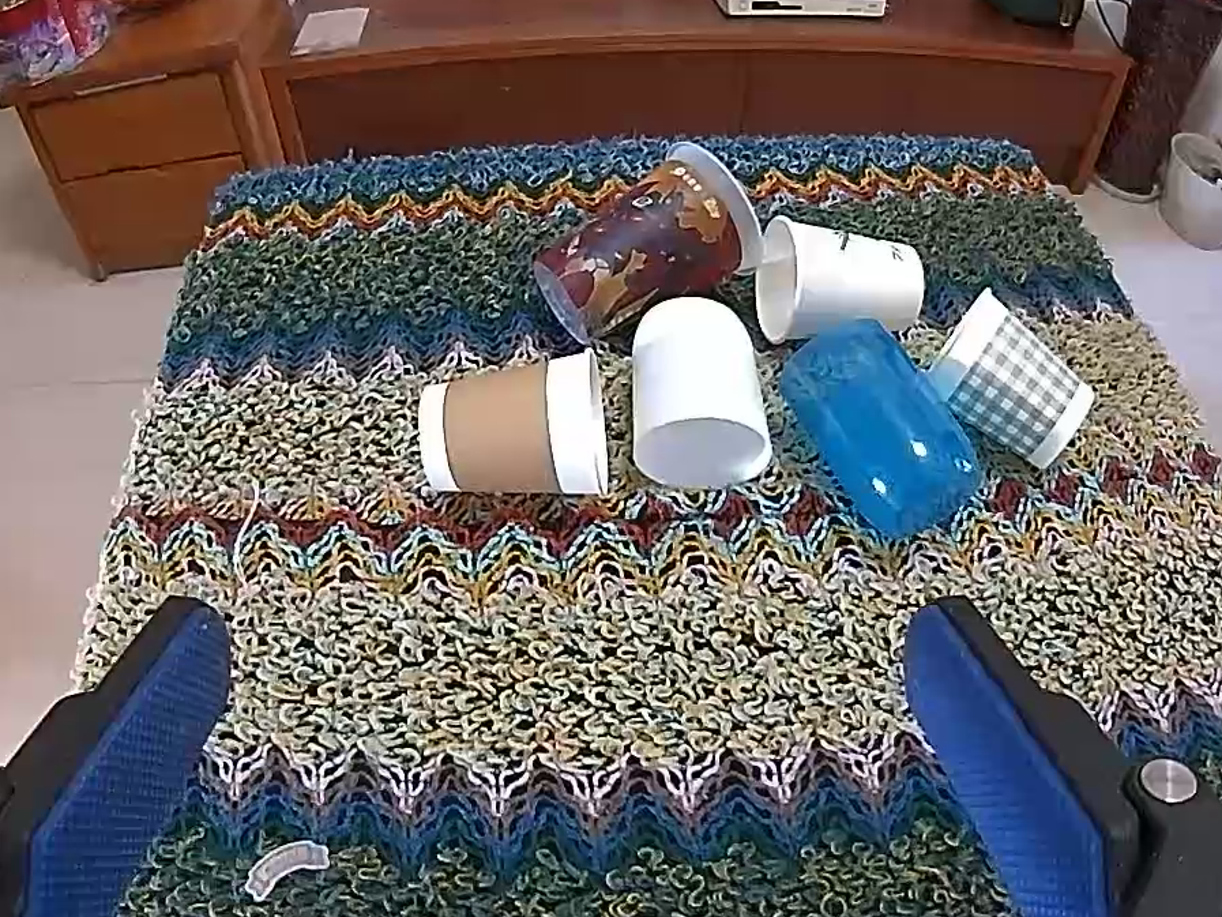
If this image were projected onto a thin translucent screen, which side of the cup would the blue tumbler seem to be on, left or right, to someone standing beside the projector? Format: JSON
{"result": "right"}
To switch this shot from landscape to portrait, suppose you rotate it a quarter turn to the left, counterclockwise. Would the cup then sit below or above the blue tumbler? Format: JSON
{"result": "below"}
